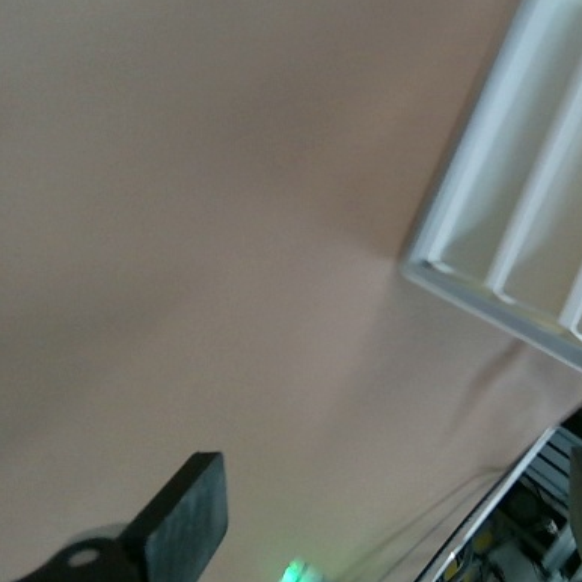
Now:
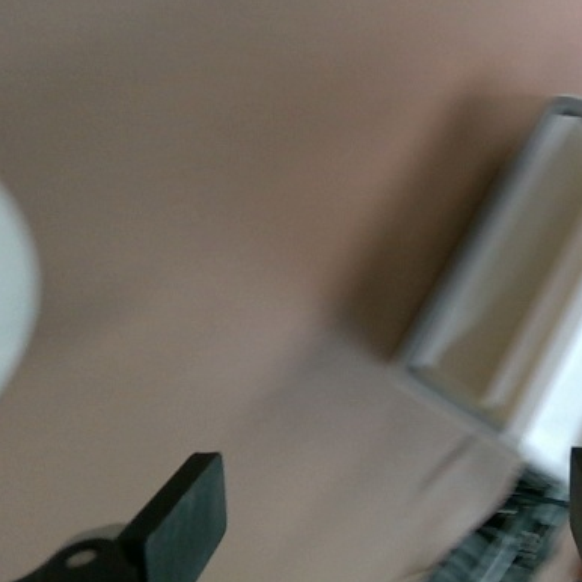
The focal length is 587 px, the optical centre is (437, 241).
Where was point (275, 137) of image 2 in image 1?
[189, 36]
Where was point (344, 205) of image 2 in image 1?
[295, 100]
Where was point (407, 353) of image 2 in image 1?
[414, 250]
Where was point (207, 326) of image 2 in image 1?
[171, 228]
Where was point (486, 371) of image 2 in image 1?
[495, 258]
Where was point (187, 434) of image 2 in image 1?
[182, 331]
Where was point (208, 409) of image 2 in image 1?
[198, 307]
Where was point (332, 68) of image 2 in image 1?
out of view
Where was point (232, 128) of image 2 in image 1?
[137, 31]
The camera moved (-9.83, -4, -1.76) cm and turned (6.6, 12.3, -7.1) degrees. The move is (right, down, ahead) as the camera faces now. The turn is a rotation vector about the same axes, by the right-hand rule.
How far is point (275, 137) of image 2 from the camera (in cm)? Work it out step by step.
Match in image 1: (189, 36)
Lens distortion: small
Corrected for the turn = (189, 36) rotated by (-6.6, -12.3, 7.1) degrees = (64, 51)
Disparity in x = 64 - 275 = -211 px
Pixels from centre = 64 - 437 = -373 px
Depth = (focal length × move right - pixels from centre × move ahead) / disparity = (587 × (-9.83) - (-373) × (-1.76)) / (-211) = (-5770.21 - 656.48) / (-211) = -6426.69 / (-211) = 30.5 cm
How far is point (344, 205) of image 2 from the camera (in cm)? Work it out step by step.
Match in image 1: (295, 100)
Lens distortion: small
Corrected for the turn = (295, 100) rotated by (-6.6, -12.3, 7.1) degrees = (173, 137)
Disparity in x = 173 - 344 = -171 px
Pixels from centre = 173 - 437 = -264 px
Depth = (focal length × move right - pixels from centre × move ahead) / disparity = (587 × (-9.83) - (-264) × (-1.76)) / (-171) = (-5770.21 - 464.64) / (-171) = -6234.85 / (-171) = 36.5 cm
